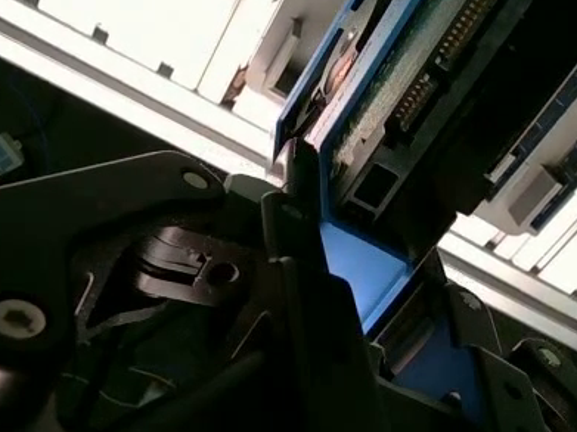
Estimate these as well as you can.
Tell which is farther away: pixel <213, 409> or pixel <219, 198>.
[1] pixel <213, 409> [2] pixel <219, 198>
[2]
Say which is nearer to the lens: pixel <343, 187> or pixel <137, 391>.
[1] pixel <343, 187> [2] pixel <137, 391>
[1]
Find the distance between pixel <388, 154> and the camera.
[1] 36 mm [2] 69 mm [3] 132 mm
[3]
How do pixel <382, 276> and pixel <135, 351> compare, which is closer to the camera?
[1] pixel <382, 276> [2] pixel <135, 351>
[1]
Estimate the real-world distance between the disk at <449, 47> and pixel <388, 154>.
26 mm
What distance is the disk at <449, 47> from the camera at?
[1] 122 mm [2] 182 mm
[1]
